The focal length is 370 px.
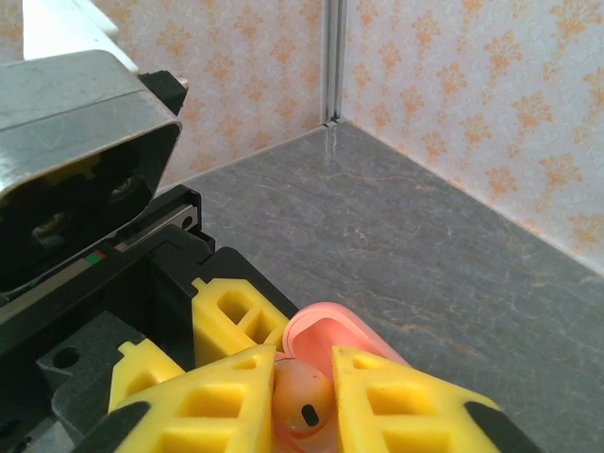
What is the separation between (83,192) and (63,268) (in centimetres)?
4.7

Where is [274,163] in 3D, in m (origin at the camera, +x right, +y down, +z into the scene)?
(-0.062, -0.117, 0.723)

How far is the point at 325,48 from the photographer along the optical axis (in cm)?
79.1

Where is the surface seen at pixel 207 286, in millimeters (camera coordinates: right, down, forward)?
(-32, 20, 120)

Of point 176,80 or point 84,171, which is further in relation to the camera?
point 176,80

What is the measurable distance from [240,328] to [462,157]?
0.632m

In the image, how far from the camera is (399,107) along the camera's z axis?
0.730 meters

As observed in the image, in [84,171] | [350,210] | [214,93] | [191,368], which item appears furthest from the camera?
[214,93]

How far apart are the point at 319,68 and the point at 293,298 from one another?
0.558 m

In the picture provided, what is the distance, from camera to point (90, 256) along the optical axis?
0.114m

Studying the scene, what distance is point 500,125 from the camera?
1.880 feet

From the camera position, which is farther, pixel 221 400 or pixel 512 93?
pixel 512 93

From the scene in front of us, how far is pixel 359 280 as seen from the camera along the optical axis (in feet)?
1.675

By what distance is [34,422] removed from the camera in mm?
117

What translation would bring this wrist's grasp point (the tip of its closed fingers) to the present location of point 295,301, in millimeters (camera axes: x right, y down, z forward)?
(-13, 68, 394)

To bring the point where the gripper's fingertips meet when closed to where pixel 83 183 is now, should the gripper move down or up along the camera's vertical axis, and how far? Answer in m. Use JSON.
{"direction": "up", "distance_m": 0.043}

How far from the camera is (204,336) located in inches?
4.66

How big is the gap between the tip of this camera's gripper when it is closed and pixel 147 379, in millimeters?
43

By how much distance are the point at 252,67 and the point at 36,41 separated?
68.9 cm

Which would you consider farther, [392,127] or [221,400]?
[392,127]

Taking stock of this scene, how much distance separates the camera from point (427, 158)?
720 millimetres

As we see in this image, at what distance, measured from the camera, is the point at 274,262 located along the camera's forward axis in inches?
21.13

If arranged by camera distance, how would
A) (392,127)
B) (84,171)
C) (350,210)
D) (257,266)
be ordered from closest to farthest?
(84,171) < (257,266) < (350,210) < (392,127)

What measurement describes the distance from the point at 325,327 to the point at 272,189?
570 millimetres

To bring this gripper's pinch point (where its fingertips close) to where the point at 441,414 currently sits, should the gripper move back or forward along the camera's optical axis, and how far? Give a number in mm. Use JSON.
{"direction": "back", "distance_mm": 33}

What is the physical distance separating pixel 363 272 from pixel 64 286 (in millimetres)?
445

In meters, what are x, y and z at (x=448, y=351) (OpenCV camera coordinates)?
(0.168, 0.151, 0.432)
